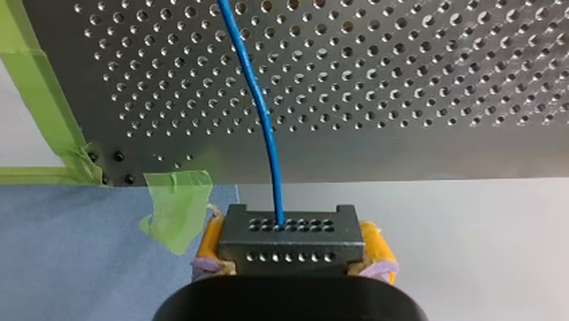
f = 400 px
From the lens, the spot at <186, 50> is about 34.3 cm away.
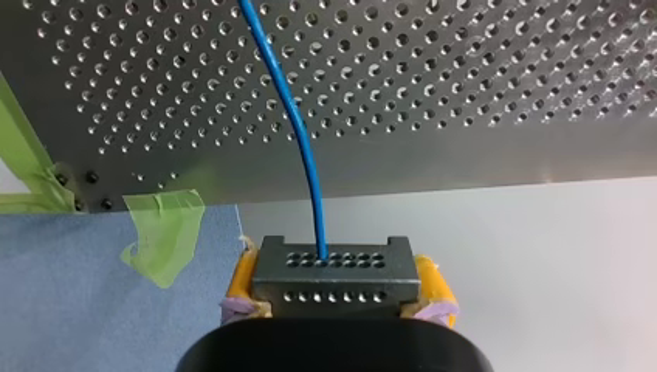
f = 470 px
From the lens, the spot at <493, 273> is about 59.9 cm away.
